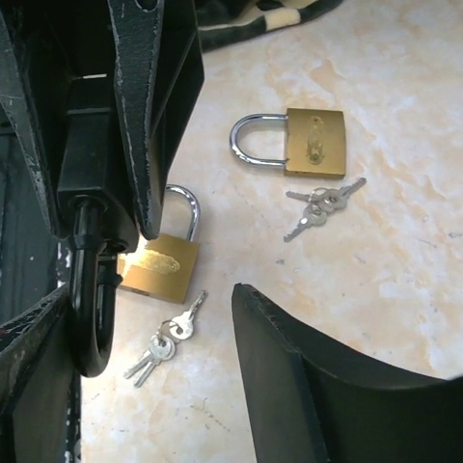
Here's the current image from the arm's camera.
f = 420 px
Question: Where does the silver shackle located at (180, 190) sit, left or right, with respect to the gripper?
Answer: I'd say right.

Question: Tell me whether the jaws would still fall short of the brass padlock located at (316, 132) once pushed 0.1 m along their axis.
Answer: yes

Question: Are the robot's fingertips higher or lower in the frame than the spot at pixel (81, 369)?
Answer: The robot's fingertips are higher in the frame.

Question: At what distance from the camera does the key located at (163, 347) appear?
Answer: 0.320 m or so.

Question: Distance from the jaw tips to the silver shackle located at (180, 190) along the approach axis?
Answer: Roughly 0.187 m ahead of the tips.

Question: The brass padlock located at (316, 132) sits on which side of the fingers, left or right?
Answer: Right.

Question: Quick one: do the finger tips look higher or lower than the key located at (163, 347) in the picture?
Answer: In the picture, the finger tips appear higher than the key located at (163, 347).

